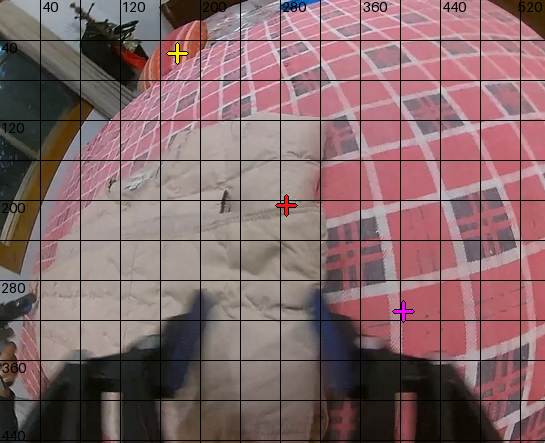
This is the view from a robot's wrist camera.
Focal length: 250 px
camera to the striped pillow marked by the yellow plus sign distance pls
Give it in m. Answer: 1.17 m
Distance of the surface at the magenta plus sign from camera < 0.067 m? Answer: nope
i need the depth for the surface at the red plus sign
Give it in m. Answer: 0.15 m
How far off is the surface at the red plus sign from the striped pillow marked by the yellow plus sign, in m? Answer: 1.54 m
